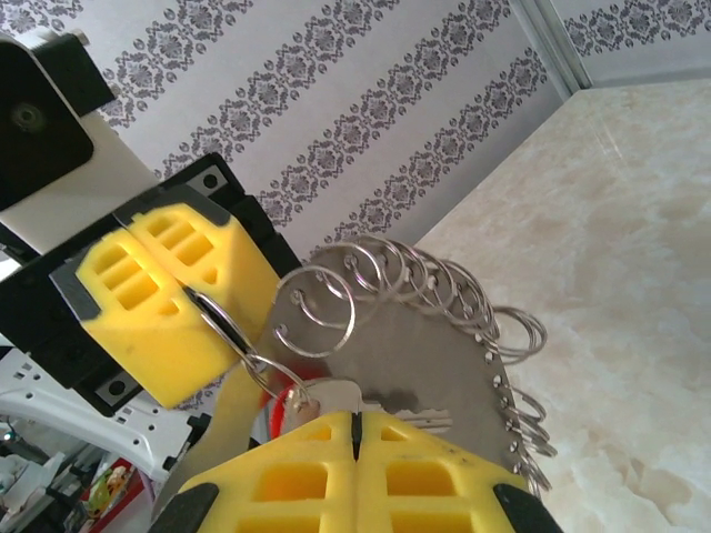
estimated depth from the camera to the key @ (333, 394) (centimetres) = 11.4
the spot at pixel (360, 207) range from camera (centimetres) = 76.6
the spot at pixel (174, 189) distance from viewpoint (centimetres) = 15.4
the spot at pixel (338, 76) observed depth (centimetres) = 69.1
